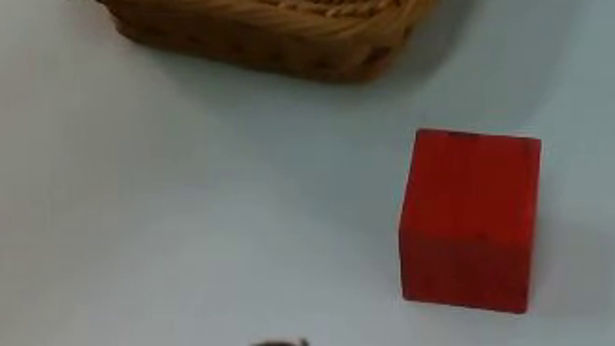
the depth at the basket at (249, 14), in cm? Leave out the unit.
47.6
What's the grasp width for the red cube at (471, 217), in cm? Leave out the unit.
4.9
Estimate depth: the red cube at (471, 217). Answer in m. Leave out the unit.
0.421
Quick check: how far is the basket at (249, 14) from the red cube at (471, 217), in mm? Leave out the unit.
130
